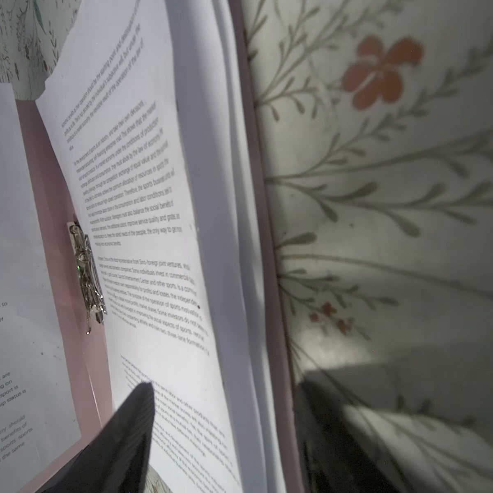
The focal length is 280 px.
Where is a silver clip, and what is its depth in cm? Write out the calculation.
Pixel: (88, 278)
Edges: (78, 221), (96, 321)
Size in pixels = sqrt((96 - 78)^2 + (321 - 221)^2) = 102 px
Real size ≈ 8.4 cm
Depth = focal length * real size / size in pixels = 280 * 8.4 / 102 = 23.1 cm
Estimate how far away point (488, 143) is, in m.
0.049
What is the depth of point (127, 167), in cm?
13.5
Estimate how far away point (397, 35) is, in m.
0.055
